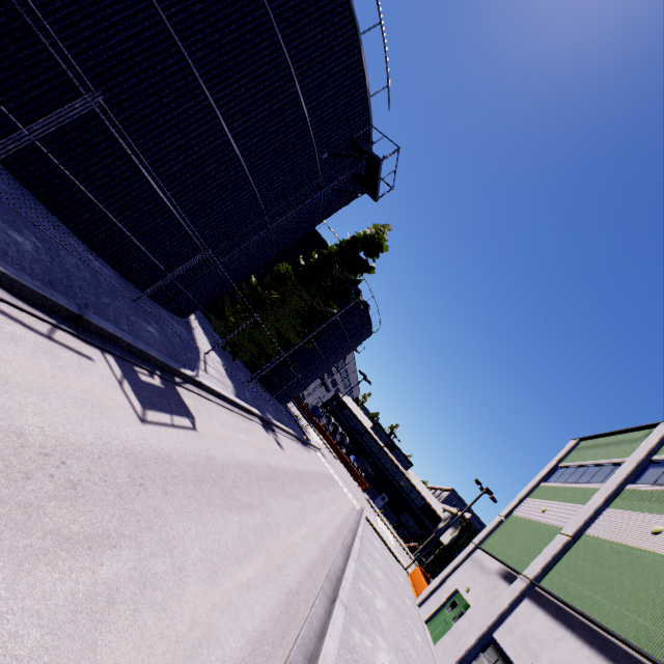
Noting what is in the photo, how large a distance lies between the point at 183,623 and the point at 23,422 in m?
3.02

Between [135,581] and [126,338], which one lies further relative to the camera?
[126,338]

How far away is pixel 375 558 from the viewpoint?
2061 cm

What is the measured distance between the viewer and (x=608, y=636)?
30.0ft

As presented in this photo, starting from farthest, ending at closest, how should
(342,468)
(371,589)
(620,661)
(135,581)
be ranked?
(342,468)
(371,589)
(620,661)
(135,581)

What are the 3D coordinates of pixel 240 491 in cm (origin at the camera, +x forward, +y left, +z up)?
(834, 231, -400)

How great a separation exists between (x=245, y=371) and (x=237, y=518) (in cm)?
1932

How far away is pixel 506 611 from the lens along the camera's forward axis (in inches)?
519

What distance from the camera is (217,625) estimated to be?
14.4 feet

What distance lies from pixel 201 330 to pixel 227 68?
13.9 meters

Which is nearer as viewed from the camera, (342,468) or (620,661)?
(620,661)

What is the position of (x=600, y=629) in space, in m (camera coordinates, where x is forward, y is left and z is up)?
(9.50, -7.67, -8.51)

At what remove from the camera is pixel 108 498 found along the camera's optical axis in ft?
14.0

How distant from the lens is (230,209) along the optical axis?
1328 cm

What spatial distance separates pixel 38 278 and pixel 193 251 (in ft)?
23.0

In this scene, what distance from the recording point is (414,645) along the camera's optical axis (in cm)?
1286

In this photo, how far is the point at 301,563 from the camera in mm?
8586

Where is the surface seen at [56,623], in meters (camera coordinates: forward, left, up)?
(2.78, 2.30, -2.43)

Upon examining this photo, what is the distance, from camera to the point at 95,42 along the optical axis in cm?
913

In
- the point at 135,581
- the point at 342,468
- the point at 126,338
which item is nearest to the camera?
the point at 135,581

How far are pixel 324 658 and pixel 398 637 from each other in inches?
362

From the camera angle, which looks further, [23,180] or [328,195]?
[328,195]

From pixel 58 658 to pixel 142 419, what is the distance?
4.24 metres
